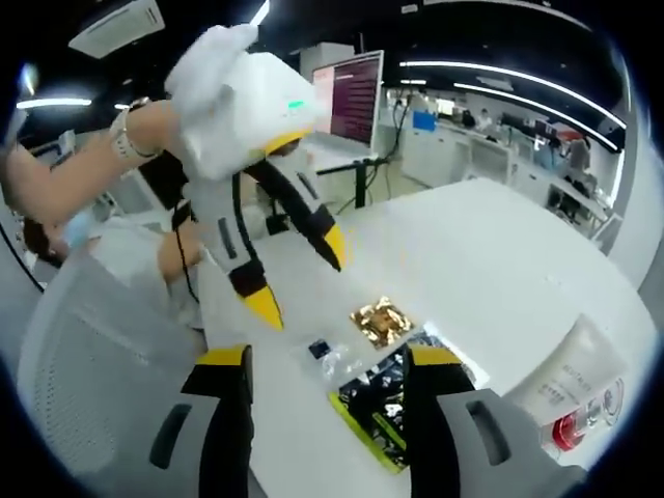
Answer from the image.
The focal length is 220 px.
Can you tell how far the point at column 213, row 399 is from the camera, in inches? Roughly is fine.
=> 2 in.
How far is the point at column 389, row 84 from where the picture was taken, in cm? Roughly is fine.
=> 359 cm.
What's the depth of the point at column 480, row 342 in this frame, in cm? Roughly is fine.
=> 22 cm.
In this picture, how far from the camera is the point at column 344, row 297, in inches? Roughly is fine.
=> 12 in.
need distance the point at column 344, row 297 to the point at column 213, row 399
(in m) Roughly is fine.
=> 0.26 m.
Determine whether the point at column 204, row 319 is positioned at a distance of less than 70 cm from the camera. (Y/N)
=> Y.
